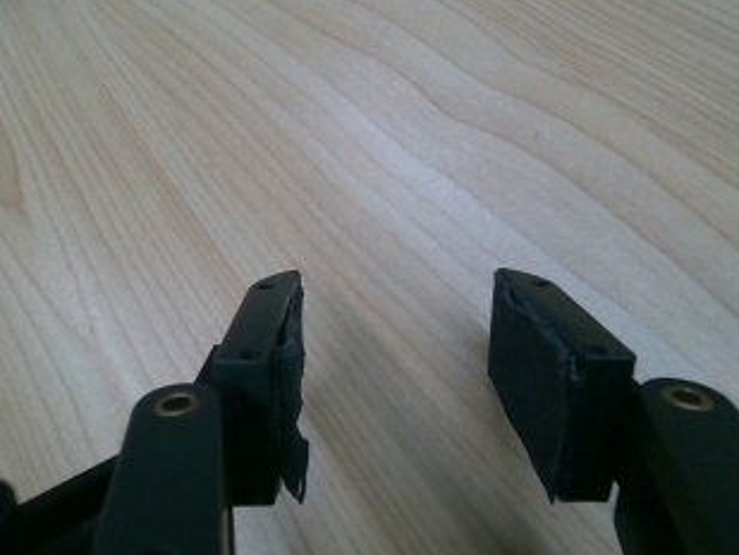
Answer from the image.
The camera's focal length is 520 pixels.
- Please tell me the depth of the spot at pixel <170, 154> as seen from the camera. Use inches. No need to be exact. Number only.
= 6
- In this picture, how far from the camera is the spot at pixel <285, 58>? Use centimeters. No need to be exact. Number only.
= 15
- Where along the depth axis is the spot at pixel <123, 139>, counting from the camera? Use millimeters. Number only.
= 148
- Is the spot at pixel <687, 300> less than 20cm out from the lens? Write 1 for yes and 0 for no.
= 1
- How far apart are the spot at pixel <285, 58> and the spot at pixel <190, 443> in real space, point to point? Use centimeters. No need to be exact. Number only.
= 13
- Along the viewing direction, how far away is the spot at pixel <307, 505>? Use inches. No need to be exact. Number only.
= 4
